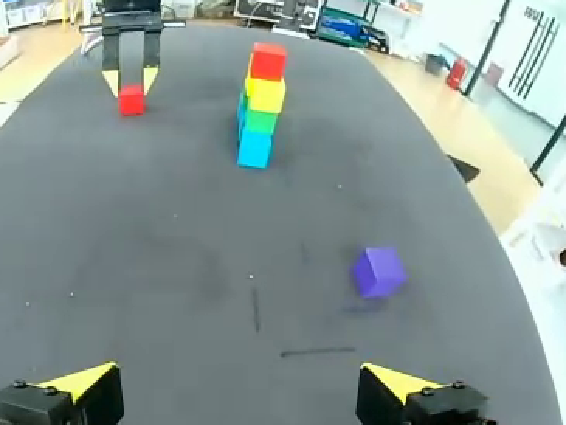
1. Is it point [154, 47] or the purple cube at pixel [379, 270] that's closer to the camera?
the purple cube at pixel [379, 270]
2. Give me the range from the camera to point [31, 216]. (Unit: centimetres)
approximately 23.3 cm
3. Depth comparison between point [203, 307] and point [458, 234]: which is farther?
point [458, 234]
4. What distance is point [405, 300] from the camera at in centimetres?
approximately 26.3 cm
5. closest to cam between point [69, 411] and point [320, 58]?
point [69, 411]
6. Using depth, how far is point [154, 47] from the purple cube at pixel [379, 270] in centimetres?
approximately 36.8 cm
